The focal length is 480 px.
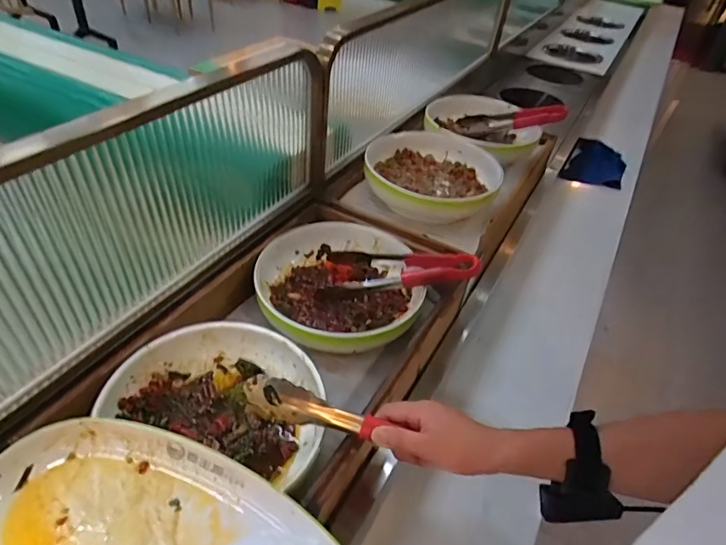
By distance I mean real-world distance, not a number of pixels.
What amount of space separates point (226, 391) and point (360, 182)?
18.69 inches

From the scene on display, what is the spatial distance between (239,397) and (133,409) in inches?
5.78

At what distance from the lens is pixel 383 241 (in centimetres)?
78.4

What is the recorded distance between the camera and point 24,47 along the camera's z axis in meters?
1.042

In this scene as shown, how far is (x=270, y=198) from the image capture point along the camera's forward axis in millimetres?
903

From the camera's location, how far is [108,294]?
40.79 inches

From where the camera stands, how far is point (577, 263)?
1503 mm

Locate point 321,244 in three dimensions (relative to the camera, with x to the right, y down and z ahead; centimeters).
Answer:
(-7.1, -4.8, 80.1)

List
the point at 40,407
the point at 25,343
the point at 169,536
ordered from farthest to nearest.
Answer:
the point at 25,343
the point at 40,407
the point at 169,536

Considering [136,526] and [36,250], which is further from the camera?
[36,250]

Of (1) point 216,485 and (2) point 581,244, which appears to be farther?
(2) point 581,244

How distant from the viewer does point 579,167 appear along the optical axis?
143.7 centimetres

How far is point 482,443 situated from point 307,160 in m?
0.539

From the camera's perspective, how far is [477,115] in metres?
1.122

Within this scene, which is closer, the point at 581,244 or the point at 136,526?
the point at 136,526

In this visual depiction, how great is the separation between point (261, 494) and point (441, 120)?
3.092 feet

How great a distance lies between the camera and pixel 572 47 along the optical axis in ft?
6.804

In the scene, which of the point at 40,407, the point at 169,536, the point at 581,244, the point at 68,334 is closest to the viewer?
the point at 169,536

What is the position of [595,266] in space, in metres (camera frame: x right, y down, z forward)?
(0.723, -0.019, 1.509)

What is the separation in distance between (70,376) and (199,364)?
0.143 meters

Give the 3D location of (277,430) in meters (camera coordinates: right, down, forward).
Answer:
(-0.099, 0.182, 0.544)

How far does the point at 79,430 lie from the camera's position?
1.456ft

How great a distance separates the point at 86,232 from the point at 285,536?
0.774 metres
